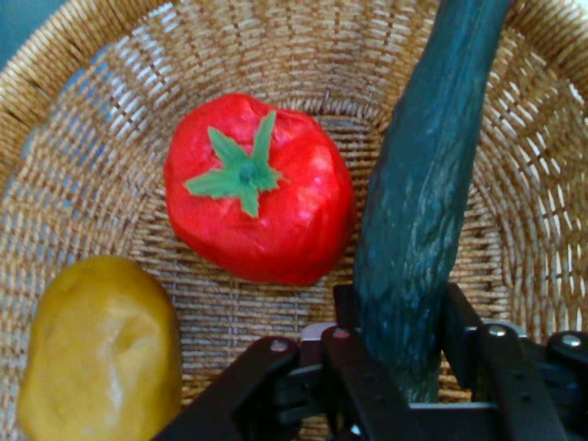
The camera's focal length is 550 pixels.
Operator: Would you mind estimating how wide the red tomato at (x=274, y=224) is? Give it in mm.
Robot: around 75 mm
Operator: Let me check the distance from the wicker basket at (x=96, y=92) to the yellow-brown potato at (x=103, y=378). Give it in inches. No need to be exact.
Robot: around 5 in
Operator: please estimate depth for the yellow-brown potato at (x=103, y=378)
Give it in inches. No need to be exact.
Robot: around 8 in
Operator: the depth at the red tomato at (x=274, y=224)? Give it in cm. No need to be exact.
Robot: around 20 cm
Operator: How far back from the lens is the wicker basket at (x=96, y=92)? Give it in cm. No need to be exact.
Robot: around 25 cm
